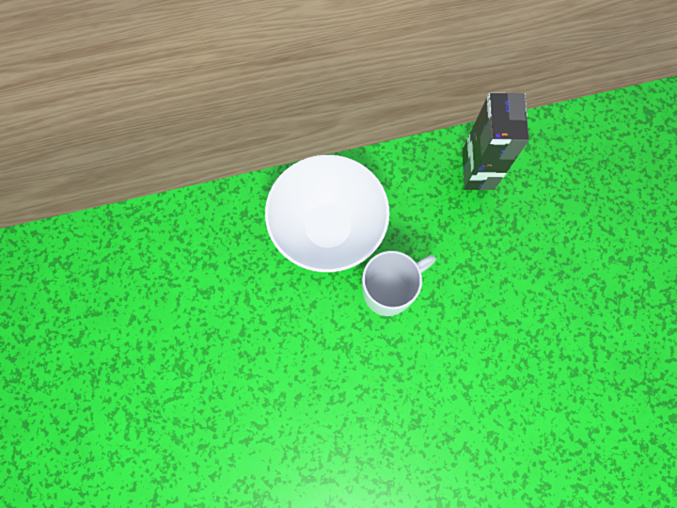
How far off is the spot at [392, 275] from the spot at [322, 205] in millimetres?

172

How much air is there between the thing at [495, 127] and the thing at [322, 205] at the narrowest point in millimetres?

151

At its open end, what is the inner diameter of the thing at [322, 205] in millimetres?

192

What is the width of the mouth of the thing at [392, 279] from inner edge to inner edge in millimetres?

85

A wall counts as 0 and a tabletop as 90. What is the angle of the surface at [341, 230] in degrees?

90

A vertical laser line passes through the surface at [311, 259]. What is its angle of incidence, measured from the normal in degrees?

51

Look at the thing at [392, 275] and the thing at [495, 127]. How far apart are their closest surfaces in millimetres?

154

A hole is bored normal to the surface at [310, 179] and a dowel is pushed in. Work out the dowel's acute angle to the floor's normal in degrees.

51

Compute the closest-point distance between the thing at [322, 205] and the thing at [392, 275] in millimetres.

9

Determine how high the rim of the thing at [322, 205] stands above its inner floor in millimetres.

71

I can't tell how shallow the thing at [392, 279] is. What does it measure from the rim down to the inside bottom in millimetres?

94

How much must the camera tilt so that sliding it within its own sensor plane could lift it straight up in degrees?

74

